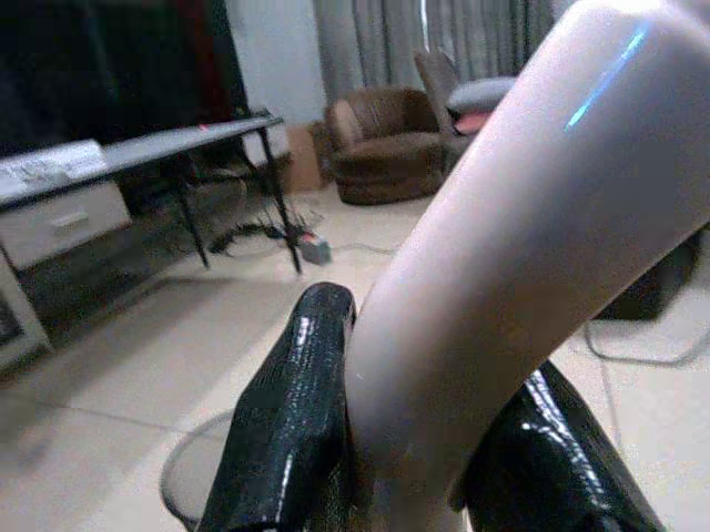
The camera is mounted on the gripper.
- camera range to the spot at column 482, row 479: 6.2 cm.
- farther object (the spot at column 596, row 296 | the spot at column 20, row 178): The spot at column 20, row 178.
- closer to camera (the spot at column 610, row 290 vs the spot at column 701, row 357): The spot at column 610, row 290.
